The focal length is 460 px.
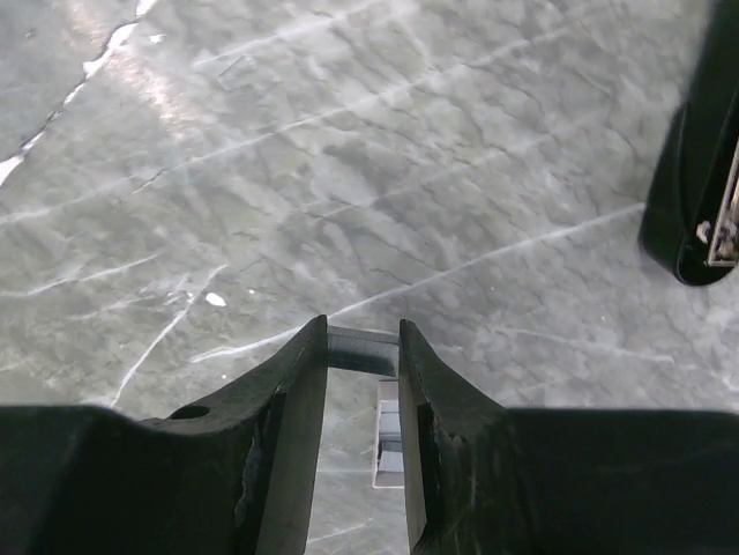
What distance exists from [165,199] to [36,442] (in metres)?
0.154

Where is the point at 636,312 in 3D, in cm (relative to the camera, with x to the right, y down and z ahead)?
(11.9, 1.7, 20.7)

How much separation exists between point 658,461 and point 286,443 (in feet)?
0.218

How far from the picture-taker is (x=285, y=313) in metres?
0.193

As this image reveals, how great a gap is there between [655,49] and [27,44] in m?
0.216

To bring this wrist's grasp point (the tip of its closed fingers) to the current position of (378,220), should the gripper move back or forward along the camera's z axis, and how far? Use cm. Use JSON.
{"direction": "forward", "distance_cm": 3.1}

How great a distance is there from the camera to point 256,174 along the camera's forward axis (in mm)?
169

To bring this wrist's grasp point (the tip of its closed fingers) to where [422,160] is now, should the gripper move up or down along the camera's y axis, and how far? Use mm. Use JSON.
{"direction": "up", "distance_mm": 62}

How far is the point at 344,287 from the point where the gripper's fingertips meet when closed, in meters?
0.044

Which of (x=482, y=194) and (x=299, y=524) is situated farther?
(x=482, y=194)

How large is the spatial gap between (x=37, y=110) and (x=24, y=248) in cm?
5.3

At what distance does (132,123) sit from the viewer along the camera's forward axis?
159 mm

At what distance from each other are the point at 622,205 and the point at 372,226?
0.104 metres

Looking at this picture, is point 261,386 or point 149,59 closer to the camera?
point 261,386

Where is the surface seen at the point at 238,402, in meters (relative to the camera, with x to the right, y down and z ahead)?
(-0.025, 0.023, 0.081)

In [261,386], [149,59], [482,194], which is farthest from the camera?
[482,194]

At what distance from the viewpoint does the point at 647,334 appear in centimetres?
21.2

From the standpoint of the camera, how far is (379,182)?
0.174 metres

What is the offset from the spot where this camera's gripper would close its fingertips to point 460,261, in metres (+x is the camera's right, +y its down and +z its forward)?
(0.040, -0.024, 0.041)

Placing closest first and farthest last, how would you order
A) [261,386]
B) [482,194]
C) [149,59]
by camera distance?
1. [261,386]
2. [149,59]
3. [482,194]

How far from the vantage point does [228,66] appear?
15.4cm

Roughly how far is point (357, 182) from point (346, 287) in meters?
0.044

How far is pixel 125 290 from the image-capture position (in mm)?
183

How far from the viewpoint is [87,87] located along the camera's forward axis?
153mm

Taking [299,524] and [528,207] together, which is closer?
[299,524]

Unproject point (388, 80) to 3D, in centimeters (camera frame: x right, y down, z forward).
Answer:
(0.4, -6.9, 16.0)

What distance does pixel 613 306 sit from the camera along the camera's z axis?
0.205 meters
